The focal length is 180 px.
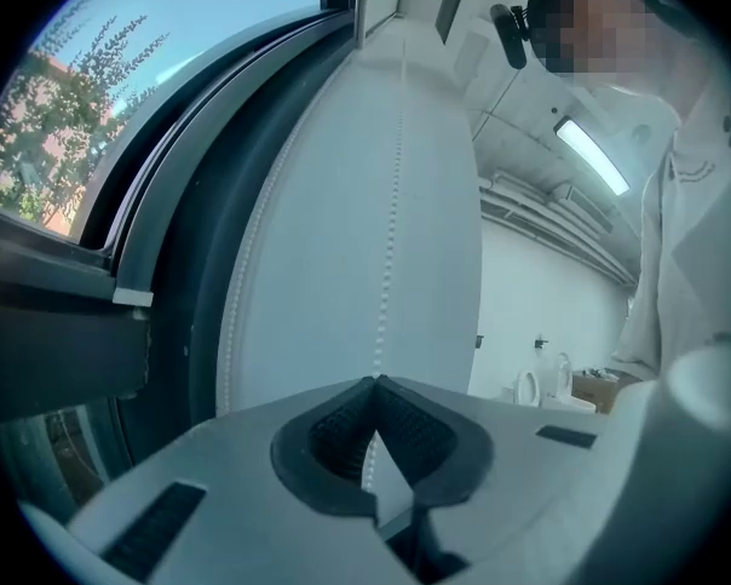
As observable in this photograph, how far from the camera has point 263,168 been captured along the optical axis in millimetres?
148

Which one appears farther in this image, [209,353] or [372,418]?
[209,353]

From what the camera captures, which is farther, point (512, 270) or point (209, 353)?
point (512, 270)

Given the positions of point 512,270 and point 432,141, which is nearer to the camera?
point 432,141

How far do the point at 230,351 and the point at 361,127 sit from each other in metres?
0.300

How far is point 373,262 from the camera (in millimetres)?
166

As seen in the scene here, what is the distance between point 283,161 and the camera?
16.9 cm

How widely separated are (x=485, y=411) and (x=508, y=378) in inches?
90.87

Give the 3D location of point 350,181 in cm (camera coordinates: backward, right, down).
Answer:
(-17.8, -1.7, -11.9)

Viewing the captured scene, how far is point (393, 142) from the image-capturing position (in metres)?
0.190

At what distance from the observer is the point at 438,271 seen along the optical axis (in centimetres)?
16.1

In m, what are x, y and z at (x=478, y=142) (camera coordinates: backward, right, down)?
(-1.250, 1.055, -1.413)

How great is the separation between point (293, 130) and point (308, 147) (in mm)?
33

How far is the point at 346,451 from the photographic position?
74 mm

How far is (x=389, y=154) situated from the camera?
18.6cm

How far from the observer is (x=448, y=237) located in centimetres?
16.6

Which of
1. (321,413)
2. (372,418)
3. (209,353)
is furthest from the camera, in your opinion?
(209,353)

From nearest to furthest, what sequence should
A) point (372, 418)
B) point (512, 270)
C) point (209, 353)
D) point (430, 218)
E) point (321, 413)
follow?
1. point (321, 413)
2. point (372, 418)
3. point (209, 353)
4. point (430, 218)
5. point (512, 270)

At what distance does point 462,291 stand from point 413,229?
75 millimetres

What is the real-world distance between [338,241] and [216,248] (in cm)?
10.5

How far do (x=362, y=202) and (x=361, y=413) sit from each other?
17.8 centimetres

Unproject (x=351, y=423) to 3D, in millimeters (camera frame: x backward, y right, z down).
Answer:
(-79, -7, 65)

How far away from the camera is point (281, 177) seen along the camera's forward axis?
166mm
